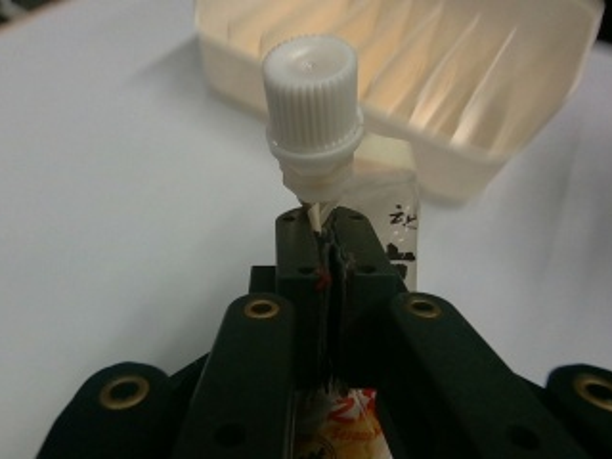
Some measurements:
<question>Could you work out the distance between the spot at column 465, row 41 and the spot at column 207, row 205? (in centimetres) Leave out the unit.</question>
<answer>20.2</answer>
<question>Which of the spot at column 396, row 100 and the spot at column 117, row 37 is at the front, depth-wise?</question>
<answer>spot at column 396, row 100</answer>
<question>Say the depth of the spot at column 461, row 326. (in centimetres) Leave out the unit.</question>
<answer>7.1</answer>
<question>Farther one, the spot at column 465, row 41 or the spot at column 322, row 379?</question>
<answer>spot at column 465, row 41</answer>
